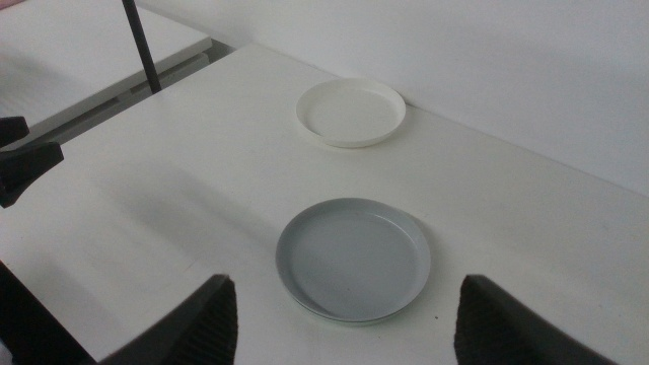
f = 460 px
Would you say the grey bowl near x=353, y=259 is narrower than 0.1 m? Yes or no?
no
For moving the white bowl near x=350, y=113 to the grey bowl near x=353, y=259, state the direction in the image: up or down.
down
